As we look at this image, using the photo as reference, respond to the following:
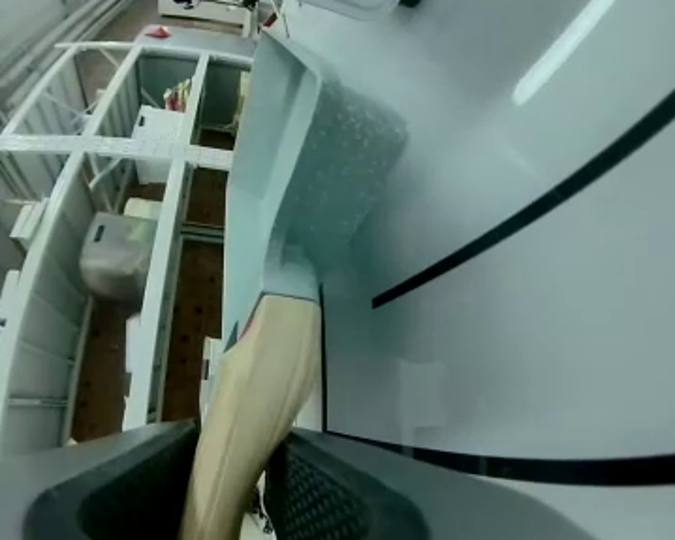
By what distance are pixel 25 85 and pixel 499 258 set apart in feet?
9.325

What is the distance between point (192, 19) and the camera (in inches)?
105.00

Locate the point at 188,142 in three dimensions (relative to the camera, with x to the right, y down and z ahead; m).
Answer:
(-0.578, -0.549, 1.013)

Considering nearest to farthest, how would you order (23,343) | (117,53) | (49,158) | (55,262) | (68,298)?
(23,343), (55,262), (68,298), (49,158), (117,53)

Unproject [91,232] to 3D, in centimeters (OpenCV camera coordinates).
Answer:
(-77.2, -13.7, 68.1)

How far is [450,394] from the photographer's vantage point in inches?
4.49

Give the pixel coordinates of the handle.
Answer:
(243, 412)

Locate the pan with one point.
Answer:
[299, 168]

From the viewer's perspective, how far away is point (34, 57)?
3.586 ft

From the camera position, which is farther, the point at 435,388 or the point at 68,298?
the point at 68,298

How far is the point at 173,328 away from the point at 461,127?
145.8 cm

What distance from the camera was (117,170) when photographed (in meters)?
1.292

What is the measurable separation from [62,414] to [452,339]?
1445mm

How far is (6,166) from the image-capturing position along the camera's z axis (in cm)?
65.2

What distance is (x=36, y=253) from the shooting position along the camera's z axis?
542 millimetres

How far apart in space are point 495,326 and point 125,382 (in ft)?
4.805

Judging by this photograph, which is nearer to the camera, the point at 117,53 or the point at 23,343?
the point at 23,343

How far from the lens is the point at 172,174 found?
2.929 feet

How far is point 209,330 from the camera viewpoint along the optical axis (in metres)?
1.342
